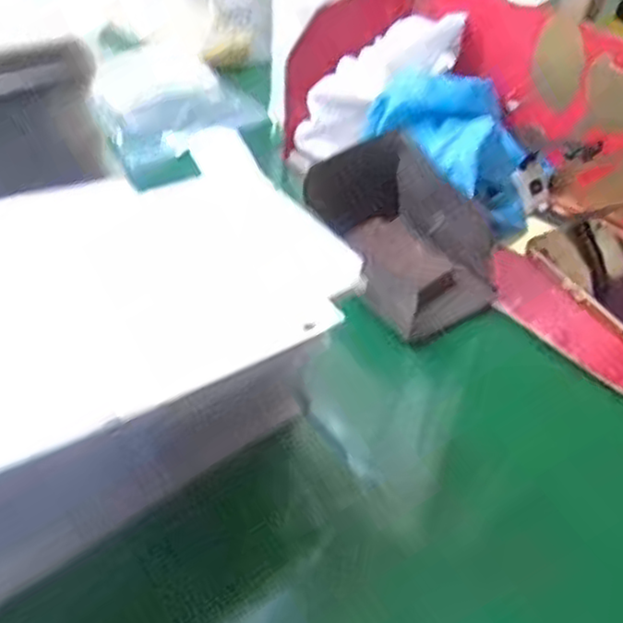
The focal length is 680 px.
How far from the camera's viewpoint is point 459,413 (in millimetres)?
537

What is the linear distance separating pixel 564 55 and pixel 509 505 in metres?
0.395

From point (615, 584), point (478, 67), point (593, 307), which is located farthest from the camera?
point (478, 67)

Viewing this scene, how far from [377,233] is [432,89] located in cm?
14.8

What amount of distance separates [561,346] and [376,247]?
17.3cm

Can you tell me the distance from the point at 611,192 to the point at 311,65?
0.296 meters

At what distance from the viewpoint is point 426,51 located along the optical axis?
66.2 centimetres

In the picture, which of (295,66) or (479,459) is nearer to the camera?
(479,459)

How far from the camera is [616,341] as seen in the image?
21.32 inches

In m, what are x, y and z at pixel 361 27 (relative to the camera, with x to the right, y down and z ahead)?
(0.046, -0.272, 0.695)

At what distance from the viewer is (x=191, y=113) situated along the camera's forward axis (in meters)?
0.768

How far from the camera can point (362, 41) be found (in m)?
0.701

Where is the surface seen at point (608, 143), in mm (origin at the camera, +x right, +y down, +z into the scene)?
(251, -140, 623)

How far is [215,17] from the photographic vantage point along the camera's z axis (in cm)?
84.1

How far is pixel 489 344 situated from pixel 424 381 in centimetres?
5.8

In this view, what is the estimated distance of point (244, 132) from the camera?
2.531 feet

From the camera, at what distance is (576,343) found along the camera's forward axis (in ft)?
1.776

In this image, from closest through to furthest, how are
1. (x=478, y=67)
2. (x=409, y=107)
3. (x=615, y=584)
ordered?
(x=615, y=584) → (x=409, y=107) → (x=478, y=67)

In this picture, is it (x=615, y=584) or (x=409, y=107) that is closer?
(x=615, y=584)

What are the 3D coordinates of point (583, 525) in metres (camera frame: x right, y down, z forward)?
(0.196, 0.155, 0.499)

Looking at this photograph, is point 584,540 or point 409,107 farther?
point 409,107

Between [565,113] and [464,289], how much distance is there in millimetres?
209

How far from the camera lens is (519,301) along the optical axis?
1.880ft
